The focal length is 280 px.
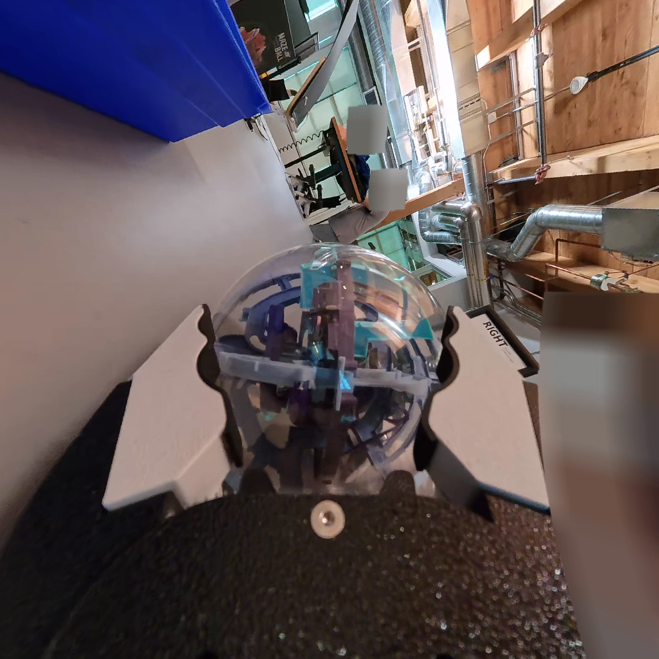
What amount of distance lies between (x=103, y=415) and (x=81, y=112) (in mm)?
202

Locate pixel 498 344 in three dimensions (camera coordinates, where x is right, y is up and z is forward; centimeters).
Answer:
(47.0, -4.1, 76.9)

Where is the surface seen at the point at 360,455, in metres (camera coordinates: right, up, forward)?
(0.014, -0.059, 0.129)

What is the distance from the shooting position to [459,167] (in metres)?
3.826

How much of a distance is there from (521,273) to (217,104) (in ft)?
14.111

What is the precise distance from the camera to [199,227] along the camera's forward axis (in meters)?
0.262

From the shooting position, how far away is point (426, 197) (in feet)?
12.724

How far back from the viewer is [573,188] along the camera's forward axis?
118.46 inches

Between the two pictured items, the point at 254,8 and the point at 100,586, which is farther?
the point at 254,8

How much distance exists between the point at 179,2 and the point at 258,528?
0.194 meters

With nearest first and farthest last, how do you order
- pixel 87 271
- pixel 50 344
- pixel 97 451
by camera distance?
1. pixel 97 451
2. pixel 50 344
3. pixel 87 271

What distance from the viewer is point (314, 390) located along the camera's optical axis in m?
0.124

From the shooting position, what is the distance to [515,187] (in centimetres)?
365.3

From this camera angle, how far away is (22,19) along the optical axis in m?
0.105

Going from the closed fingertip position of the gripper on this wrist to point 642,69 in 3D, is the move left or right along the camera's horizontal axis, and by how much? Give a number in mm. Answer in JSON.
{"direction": "right", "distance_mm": 2357}

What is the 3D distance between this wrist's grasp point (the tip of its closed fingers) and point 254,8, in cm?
43.1

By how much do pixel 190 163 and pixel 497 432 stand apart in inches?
14.19

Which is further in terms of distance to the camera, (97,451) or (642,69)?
(642,69)

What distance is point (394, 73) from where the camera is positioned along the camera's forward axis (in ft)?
15.860

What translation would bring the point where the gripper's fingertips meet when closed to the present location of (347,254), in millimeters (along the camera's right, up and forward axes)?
(10, 27, 2)

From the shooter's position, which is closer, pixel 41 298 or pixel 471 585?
pixel 471 585

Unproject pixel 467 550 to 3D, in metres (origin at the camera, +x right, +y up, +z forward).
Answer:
(0.023, -0.037, 0.046)

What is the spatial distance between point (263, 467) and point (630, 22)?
12.404 feet

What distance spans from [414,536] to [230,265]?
0.297 meters

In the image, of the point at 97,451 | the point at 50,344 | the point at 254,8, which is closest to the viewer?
the point at 97,451

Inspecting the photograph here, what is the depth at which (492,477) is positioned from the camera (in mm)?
61

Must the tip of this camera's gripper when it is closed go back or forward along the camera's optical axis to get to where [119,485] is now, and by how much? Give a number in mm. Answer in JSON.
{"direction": "back", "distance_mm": 94}
